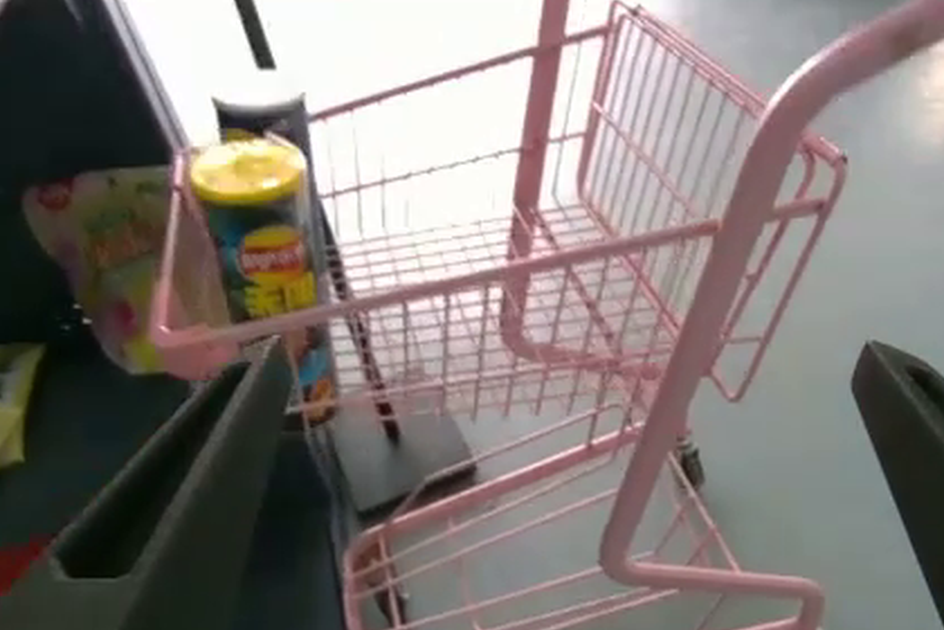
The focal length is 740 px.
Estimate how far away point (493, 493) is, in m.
1.12
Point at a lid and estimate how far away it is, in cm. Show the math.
Location: (248, 172)
Opposite edges: (189, 171), (304, 171)
Size in pixels = 304 - 189 = 115 px
Real size ≈ 6.5 cm
Distance from the camera = focal length × real size / size in pixels = 740 × 6.5 / 115 = 41.8 cm
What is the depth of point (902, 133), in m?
2.00
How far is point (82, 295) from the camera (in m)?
0.75
